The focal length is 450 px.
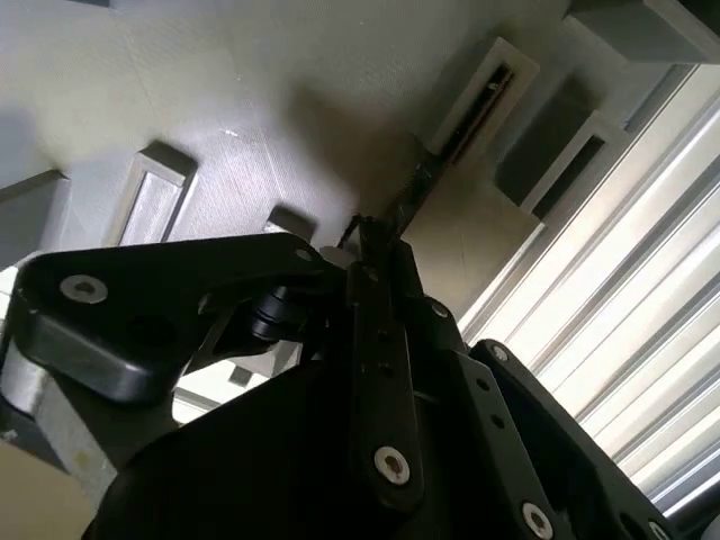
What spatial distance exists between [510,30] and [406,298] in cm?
9.2

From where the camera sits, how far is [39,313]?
6.3cm

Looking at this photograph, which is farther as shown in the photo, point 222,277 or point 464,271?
point 464,271

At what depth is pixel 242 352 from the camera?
0.101 m

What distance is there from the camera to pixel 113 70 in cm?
14.1

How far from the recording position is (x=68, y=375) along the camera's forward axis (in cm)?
6.6

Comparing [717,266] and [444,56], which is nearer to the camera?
[444,56]

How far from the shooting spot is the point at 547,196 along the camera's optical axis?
5.63 inches

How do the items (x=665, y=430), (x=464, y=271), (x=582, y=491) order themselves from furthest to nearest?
(x=665, y=430) → (x=464, y=271) → (x=582, y=491)

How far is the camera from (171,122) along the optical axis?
5.85 inches

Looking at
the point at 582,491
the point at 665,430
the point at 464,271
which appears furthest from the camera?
the point at 665,430

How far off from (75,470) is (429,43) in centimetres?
14.1

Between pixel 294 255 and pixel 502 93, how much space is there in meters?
0.074

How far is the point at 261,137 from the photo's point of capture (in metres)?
0.151

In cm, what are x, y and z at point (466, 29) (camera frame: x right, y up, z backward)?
(3.4, 7.5, -13.8)

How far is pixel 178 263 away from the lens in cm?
8.6

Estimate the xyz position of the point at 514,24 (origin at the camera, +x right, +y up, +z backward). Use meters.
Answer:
(0.049, 0.077, -0.138)

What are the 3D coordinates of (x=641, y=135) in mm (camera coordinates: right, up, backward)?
(103, 49, -161)

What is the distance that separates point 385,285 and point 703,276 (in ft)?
0.525

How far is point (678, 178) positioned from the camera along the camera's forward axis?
6.63 inches

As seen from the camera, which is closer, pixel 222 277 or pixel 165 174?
pixel 222 277
